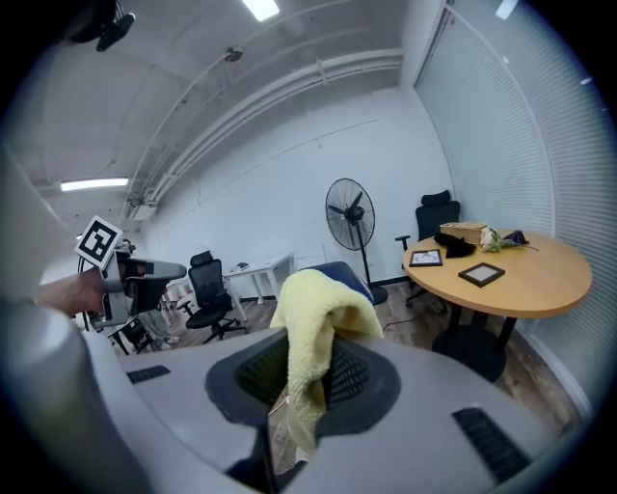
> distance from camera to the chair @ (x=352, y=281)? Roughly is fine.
0.7 m
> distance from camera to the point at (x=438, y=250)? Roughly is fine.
0.6 m
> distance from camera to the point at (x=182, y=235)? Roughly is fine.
2.8 m
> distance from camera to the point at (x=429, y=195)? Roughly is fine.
1.4 m
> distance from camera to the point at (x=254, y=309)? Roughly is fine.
2.2 m
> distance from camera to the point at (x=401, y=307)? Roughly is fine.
1.3 m
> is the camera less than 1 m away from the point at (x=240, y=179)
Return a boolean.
false
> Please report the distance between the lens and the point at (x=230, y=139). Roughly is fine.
2.0 m
